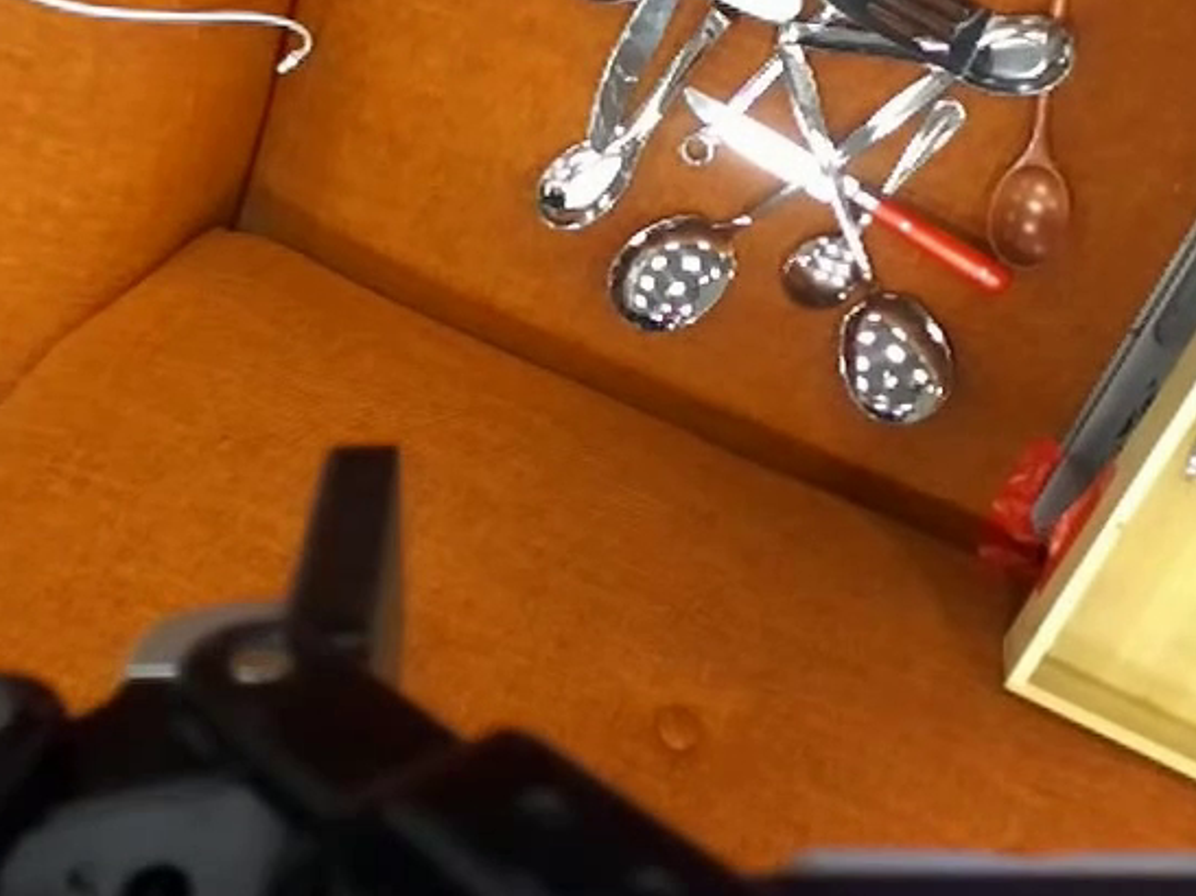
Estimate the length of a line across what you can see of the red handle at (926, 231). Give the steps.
Physical span ≈ 10.5 cm
Edges: (853, 183), (1006, 285)
Apparent span = √((1006 - 853)² + (285 - 183)²) = 184 px
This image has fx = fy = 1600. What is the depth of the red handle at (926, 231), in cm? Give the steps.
Distance from the camera = focal length · physical span / apparent span = 1600 · 10.5 / 184 = 91.3 cm
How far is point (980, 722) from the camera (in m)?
0.863
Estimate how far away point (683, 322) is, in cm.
97.4
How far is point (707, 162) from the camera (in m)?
0.950
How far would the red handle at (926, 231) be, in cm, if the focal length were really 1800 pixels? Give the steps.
Distance from the camera = focal length · physical span / apparent span = 1800 · 10.5 / 184 = 102.7 cm
